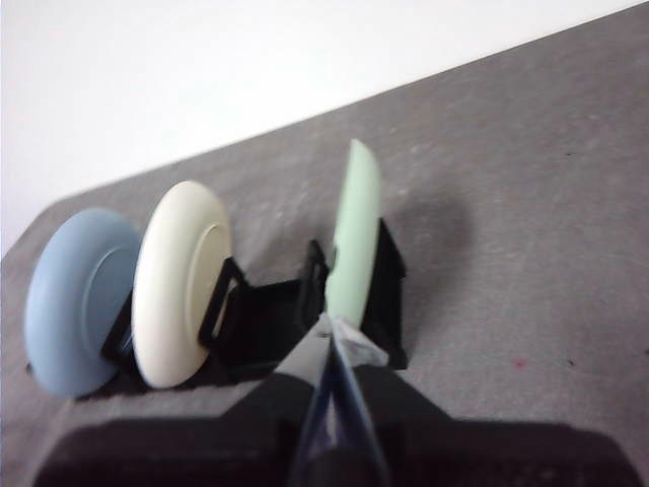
Question: Is distance camera to the spot at (107,378) smaller than 800 millimetres?
Answer: Yes

Question: The spot at (480,136) or the spot at (309,93): which one is farther away from the camera?
Answer: spot at (309,93)

Question: Quick one: depth of the spot at (480,218) (mm)? No need to be exact. Just the number.
Answer: 486

Question: Let me know the depth of the spot at (93,211). In mm, please. No need to be exact. Just the number.
Answer: 464

